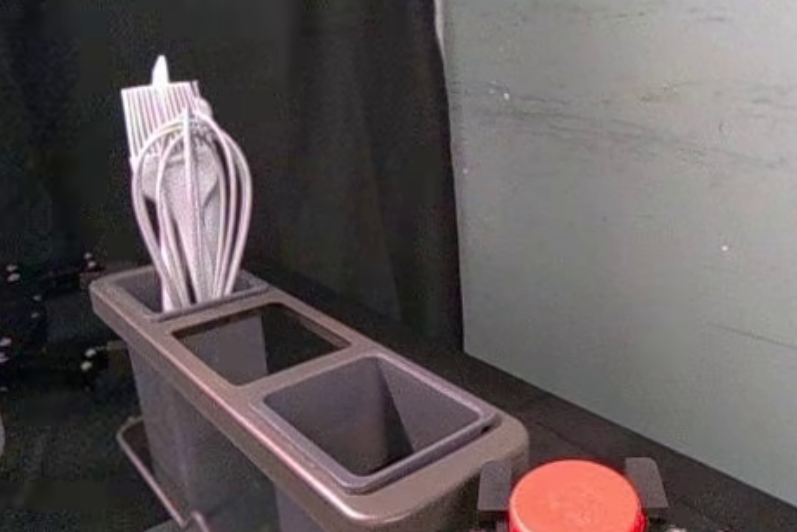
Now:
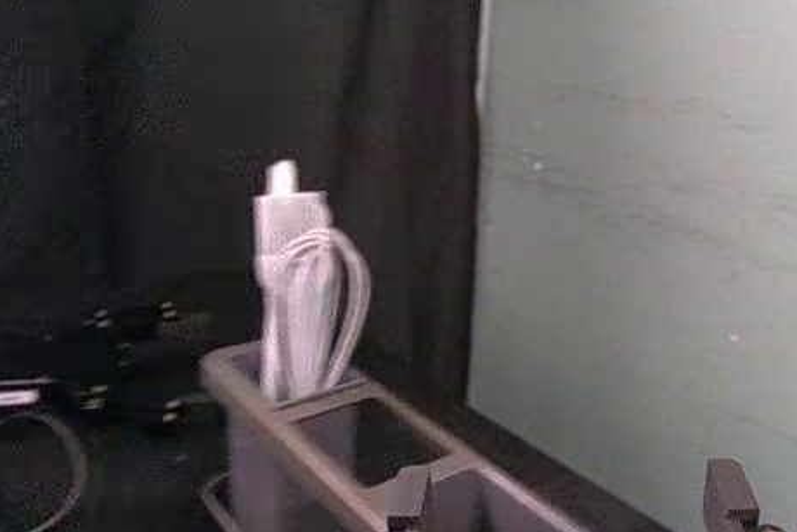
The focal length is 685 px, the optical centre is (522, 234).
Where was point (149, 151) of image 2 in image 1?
[91, 117]
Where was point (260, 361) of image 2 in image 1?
[159, 285]
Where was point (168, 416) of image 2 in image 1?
[85, 365]
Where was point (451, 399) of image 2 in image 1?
[425, 338]
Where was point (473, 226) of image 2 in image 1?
[448, 169]
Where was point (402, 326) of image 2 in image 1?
[387, 282]
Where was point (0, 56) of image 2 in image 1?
out of view
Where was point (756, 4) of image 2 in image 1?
out of view
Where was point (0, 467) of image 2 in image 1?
out of view
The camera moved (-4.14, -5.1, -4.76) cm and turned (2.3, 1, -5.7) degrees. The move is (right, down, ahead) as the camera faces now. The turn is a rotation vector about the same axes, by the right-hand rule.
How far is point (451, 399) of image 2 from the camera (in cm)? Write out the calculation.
Same point in image 1: (425, 338)
Lens distortion: small
With the camera's turn undone = (425, 338) rotated by (-2.3, -1, 5.7) degrees = (401, 356)
Disparity in x = 401 - 451 = -50 px
Pixels from centre = 401 - 522 = -121 px
Depth = (focal length · move right - pixels from centre · move ahead) / disparity = (685 · (-4.14) - (-121) · (-4.76)) / (-50) = (-2835.9 - 575.96) / (-50) = -3411.86 / (-50) = 68.2 cm
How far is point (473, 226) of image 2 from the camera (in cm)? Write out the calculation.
Same point in image 1: (448, 169)
Lens distortion: small
With the camera's turn undone = (448, 169) rotated by (-2.3, -1, 5.7) degrees = (442, 189)
Disparity in y = 189 - 226 = -37 px
Pixels from centre = 189 - 234 = -45 px
Depth = (focal length · move down - pixels from centre · move ahead) / disparity = (685 · (-5.1) - (-45) · (-4.76)) / (-37) = (-3493.5 - 214.2) / (-37) = -3707.7 / (-37) = 100.2 cm
